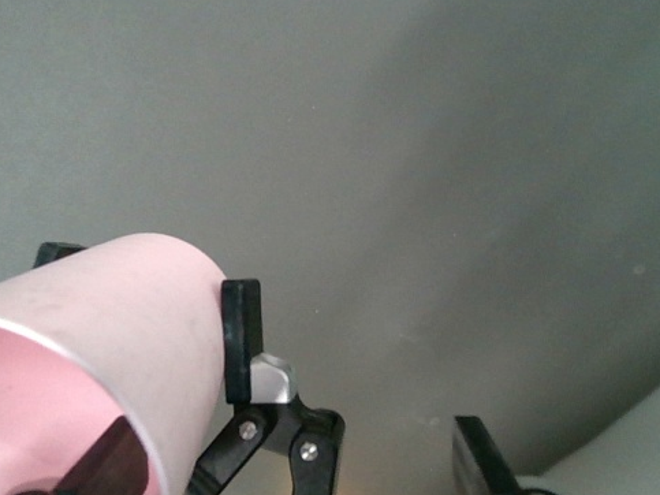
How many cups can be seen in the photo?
Just one

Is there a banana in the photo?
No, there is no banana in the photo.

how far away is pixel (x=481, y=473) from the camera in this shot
around 0.119 m

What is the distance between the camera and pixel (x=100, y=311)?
around 0.131 m

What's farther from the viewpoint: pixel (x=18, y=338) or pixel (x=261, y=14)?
pixel (x=261, y=14)

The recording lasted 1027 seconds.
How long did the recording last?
The recording lasted 1027 seconds.

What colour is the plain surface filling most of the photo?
Grey

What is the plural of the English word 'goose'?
It is 'geese'

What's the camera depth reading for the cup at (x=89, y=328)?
around 0.123 m

